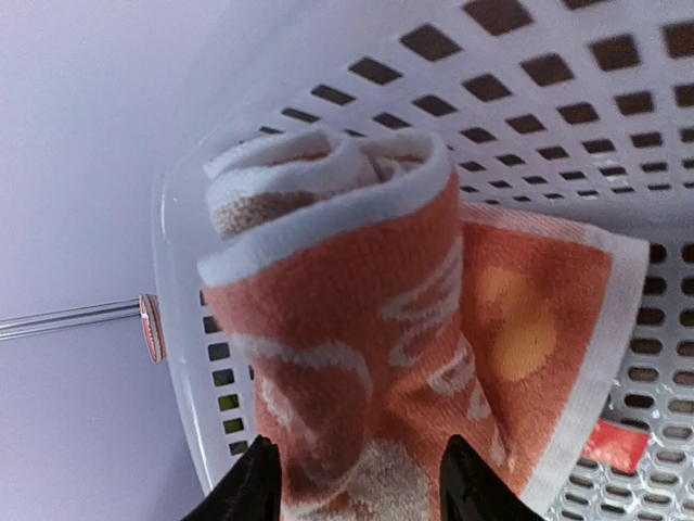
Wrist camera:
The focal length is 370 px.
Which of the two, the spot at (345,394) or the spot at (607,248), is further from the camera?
The spot at (607,248).

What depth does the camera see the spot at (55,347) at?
Approximately 56.5cm.

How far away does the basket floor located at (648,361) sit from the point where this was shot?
Approximately 9.1cm.

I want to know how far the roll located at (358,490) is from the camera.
Approximately 9.5cm.

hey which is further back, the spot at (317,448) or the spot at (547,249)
The spot at (547,249).

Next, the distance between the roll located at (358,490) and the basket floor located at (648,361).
Approximately 10.3cm.

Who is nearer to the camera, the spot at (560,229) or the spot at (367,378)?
The spot at (367,378).

